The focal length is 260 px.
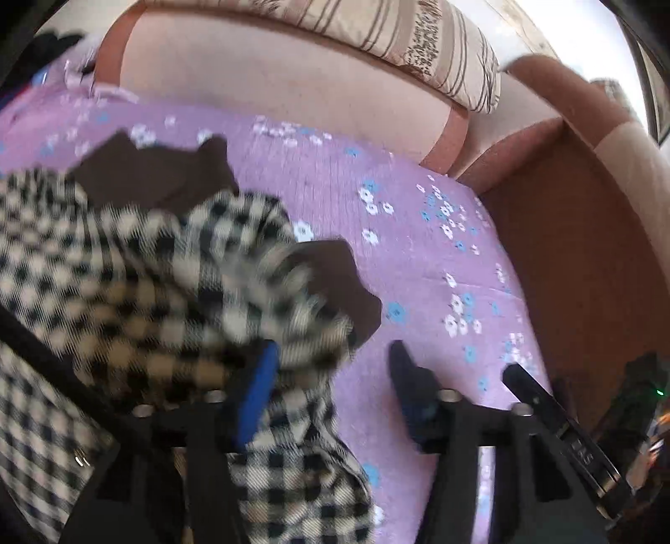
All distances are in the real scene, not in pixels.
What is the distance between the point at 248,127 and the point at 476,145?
0.51m

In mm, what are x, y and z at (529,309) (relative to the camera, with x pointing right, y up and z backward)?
(432, -66, -443)

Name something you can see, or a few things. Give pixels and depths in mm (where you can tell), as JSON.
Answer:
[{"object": "pink backrest", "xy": [272, 84], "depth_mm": 322}, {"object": "black-and-white checked garment", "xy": [138, 272]}, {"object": "brown armrest", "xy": [586, 251]}, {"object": "purple flowered sheet", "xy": [419, 260], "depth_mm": 320}]

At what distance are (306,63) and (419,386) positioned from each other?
1.479ft

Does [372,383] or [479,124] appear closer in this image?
[372,383]

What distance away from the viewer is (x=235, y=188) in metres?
0.21

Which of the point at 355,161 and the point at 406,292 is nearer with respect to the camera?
the point at 406,292

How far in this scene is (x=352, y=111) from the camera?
0.39 meters

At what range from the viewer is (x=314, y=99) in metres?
0.36

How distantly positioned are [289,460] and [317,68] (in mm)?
502

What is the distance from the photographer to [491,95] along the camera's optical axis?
1.182 feet

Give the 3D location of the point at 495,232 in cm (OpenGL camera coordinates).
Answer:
(39.8, 11.7, -53.5)

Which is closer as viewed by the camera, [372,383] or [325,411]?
[325,411]

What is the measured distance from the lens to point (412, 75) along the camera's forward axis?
341 millimetres

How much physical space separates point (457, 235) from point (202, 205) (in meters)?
0.39

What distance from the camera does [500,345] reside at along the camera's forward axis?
1.070 feet

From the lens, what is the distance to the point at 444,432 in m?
0.07

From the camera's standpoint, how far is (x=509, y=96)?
373 millimetres
